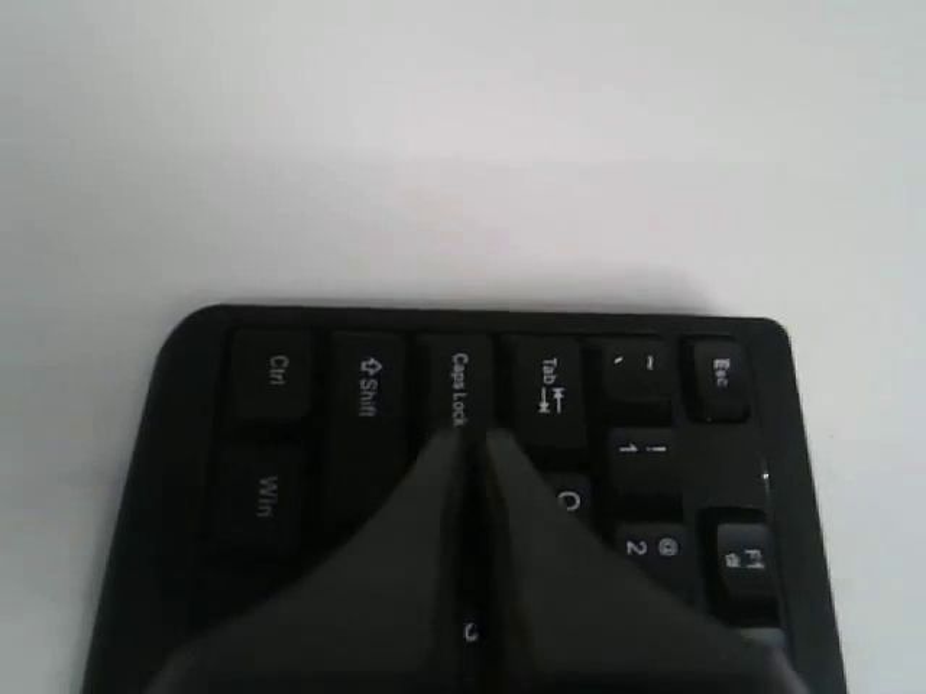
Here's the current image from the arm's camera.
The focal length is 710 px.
**How far should I advance the hand so its fingertips are level with the keyboard at (290, 392) in m?**
0.030 m.

**Does the direction the gripper faces take it within 0.04 m of the tab key at (547, 380)? True or false?**
True.

**Tell me whether the jaws would still fall short of the tab key at (547, 380) once pushed 0.023 m along their axis. True or false?**
True.

**Is the gripper to the left of the keyboard at (290, 392) in the image? True or false?**
False.

